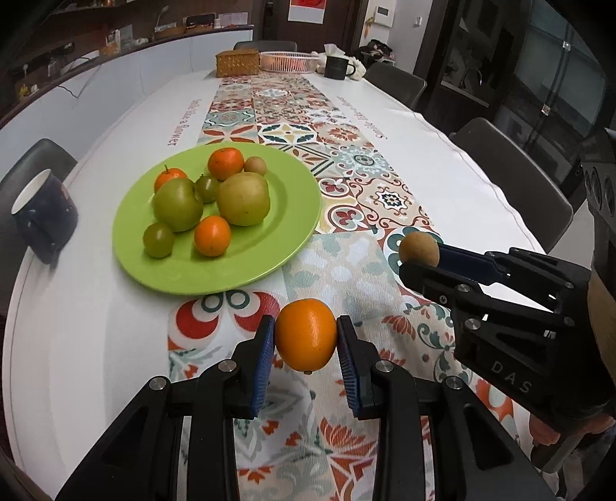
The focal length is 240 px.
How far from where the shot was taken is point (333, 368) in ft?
0.514

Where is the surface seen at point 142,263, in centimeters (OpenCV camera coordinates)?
(-13.7, 0.1, 16.5)

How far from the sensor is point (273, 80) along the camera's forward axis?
1.946 feet

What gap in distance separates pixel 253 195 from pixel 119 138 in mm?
440

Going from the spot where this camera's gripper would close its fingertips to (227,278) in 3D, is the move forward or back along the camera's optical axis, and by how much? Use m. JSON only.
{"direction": "forward", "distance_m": 0.035}

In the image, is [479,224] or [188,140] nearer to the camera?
[479,224]

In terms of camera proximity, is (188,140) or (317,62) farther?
(317,62)

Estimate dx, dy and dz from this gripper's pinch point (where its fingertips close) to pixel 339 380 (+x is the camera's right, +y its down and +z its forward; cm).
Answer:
(2.4, 4.9, 2.1)

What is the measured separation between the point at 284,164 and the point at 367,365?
0.785 ft

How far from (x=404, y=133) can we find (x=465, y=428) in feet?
1.762

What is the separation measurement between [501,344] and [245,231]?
0.206 m

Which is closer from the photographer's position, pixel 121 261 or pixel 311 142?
pixel 121 261

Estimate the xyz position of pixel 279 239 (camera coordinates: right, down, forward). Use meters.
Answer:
(-0.022, -0.018, 0.196)

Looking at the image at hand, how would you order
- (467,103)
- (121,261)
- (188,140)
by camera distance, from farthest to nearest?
1. (467,103)
2. (188,140)
3. (121,261)

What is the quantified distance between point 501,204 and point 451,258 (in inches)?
14.56

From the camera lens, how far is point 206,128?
1.132 ft

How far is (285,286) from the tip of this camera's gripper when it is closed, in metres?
0.064

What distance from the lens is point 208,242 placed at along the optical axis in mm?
174

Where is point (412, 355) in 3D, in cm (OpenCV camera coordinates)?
(8.6, 7.5, 16.6)

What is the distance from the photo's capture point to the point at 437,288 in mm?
115

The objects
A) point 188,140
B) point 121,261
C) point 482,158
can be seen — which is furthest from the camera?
point 482,158

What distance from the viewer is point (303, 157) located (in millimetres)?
305

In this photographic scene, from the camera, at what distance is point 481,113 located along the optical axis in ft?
5.055

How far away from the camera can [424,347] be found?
0.561 ft

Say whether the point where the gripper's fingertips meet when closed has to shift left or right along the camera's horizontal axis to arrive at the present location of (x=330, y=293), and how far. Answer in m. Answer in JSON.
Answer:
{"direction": "right", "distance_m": 0.021}

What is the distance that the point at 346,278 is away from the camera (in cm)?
20.1

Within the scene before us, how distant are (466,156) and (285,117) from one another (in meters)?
0.424
